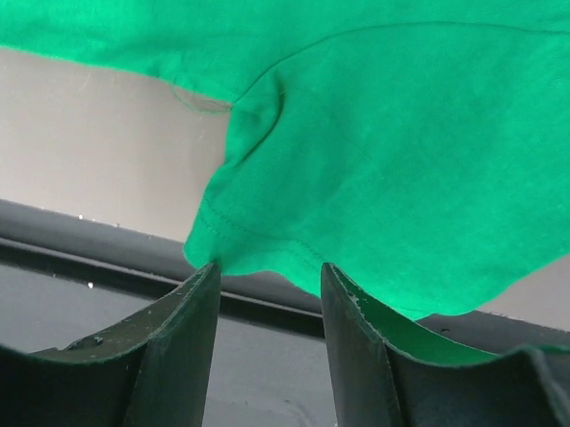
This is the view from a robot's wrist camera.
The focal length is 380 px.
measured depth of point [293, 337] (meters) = 0.205
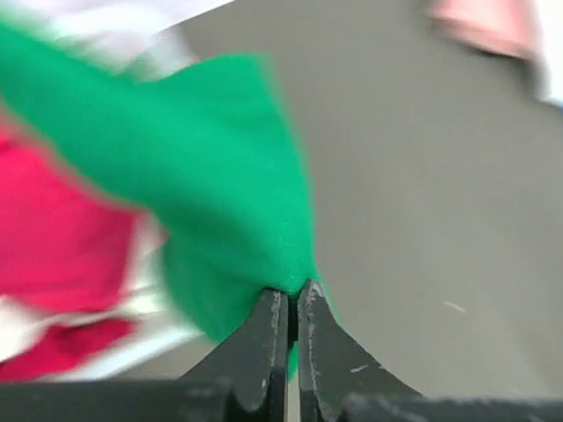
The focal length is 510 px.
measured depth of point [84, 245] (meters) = 0.385
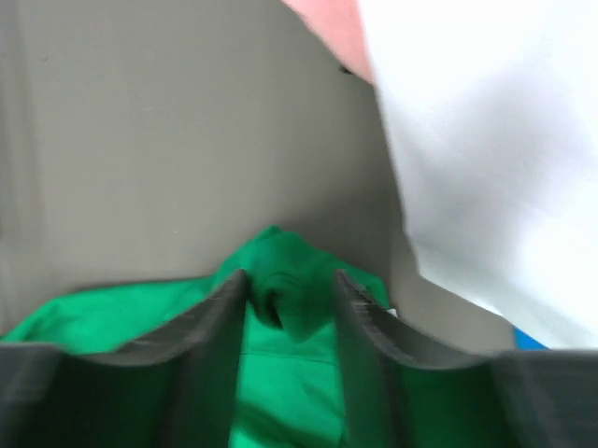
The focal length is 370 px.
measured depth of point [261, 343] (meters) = 0.229
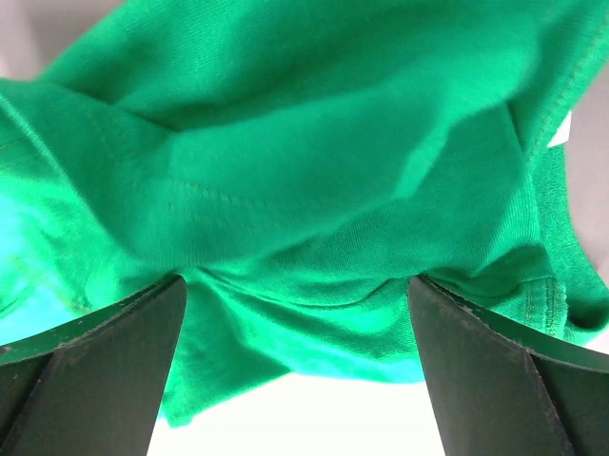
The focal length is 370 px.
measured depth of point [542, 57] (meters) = 0.106
